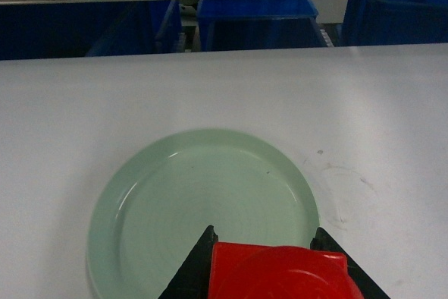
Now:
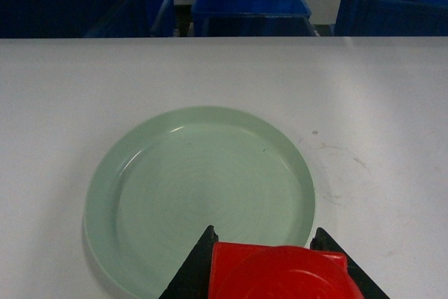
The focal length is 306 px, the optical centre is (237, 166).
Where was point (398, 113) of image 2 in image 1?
[406, 128]
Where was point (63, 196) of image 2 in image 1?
[67, 224]
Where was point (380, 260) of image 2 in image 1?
[389, 289]
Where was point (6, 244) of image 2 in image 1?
[12, 276]
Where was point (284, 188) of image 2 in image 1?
[289, 213]
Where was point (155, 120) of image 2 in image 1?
[157, 144]
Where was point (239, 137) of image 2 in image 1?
[243, 159]
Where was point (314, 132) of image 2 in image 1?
[320, 151]
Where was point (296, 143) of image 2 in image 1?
[301, 164]
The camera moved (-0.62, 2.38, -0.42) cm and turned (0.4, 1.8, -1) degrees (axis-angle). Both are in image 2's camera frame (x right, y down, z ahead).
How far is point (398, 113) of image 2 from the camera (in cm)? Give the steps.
In image 1: (406, 128)
Lens distortion: small
Corrected for the turn = (406, 128) rotated by (-0.4, -1.8, 1) degrees = (394, 134)
Shift in y = 134 - 113 = 21 px
Pixels from centre = 134 - 166 = -32 px
Depth = (focal length × move down - pixels from centre × move ahead) / shift = (306 × 2.38 - (-32) × (-0.42)) / 21 = (728.28 - 13.44) / 21 = 714.84 / 21 = 34.0 cm
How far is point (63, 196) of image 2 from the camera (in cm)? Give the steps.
In image 1: (67, 224)
Lens distortion: small
Corrected for the turn = (67, 224) rotated by (-0.4, -1.8, 1) degrees = (53, 224)
Shift in y = 224 - 196 = 28 px
Pixels from centre = 224 - 166 = 58 px
Depth = (focal length × move down - pixels from centre × move ahead) / shift = (306 × 2.38 - 58 × (-0.42)) / 28 = (728.28 - (-24.36)) / 28 = 752.64 / 28 = 26.9 cm
